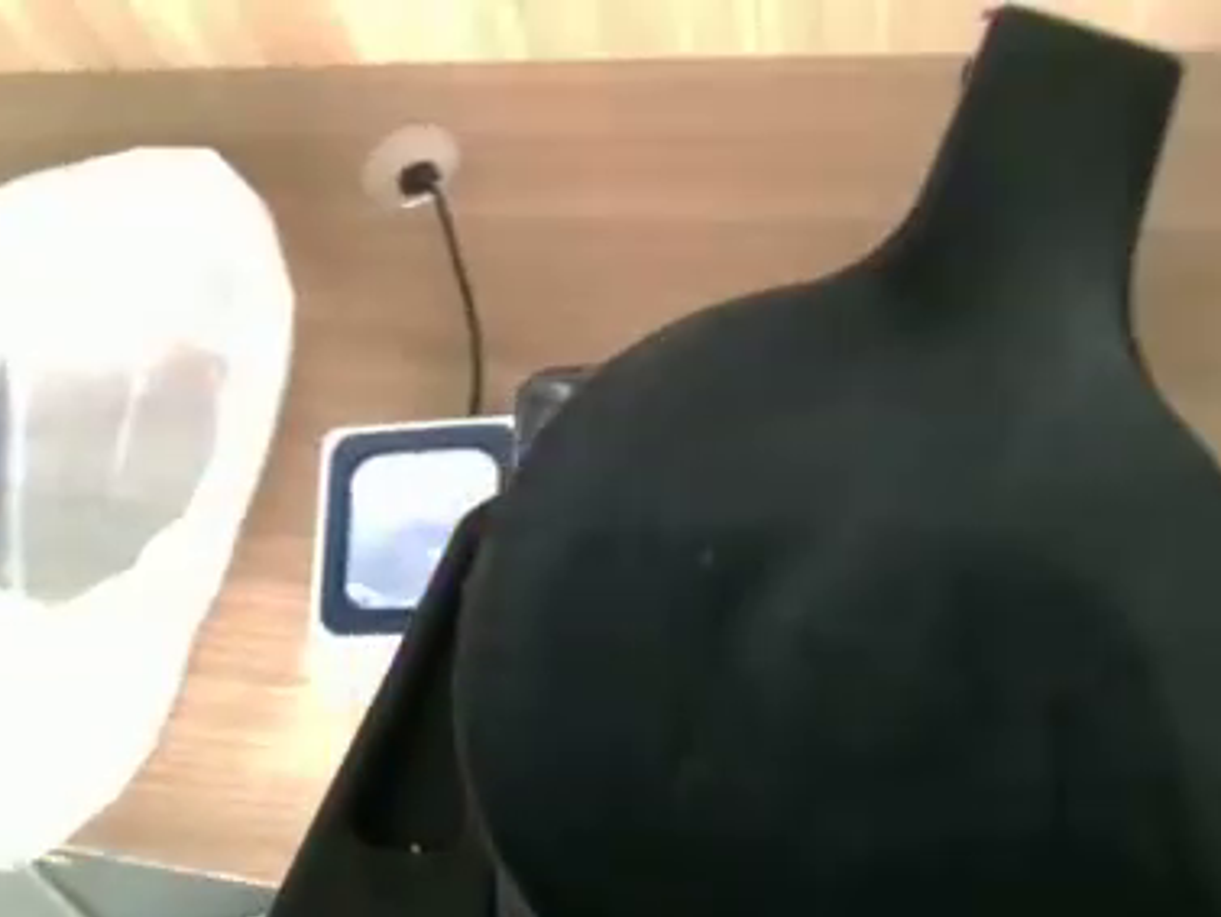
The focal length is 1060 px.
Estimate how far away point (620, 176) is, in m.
0.58
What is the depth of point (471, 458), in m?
0.46
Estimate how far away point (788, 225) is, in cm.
55.4
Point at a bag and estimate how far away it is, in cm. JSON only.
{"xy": [14, 383], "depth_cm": 59.1}
